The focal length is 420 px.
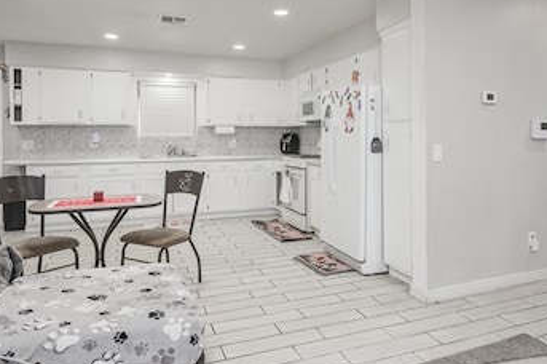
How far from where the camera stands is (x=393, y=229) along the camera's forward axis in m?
3.82

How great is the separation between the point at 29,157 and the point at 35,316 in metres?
5.16

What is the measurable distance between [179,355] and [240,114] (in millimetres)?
5349

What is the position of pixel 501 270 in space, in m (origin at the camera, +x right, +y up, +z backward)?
(1.96, -0.74, -3.56)

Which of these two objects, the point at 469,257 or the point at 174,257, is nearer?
the point at 469,257

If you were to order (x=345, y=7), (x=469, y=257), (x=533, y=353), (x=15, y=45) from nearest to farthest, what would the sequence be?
(x=533, y=353)
(x=469, y=257)
(x=345, y=7)
(x=15, y=45)

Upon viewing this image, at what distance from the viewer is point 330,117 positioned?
174 inches

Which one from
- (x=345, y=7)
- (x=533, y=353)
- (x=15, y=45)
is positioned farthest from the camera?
(x=15, y=45)

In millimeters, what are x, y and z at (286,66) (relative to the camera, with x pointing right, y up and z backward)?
(240, 2039, -7114)

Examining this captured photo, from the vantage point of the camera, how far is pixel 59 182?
6.03 m

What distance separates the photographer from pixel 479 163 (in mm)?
3385

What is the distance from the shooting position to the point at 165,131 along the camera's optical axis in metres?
6.89

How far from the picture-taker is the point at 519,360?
8.00 feet

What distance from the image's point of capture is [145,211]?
258 inches

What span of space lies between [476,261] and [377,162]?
1.19m

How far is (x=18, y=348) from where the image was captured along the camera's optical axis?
1.74 m

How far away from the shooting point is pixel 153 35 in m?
5.42

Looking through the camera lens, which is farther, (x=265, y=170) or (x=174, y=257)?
(x=265, y=170)

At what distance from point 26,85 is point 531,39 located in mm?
6162

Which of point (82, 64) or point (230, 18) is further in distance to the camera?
point (82, 64)

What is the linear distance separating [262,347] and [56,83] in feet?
16.6

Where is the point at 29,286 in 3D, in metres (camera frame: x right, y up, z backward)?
(-1.27, -0.53, -2.37)

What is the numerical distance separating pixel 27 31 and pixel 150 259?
3.27 meters
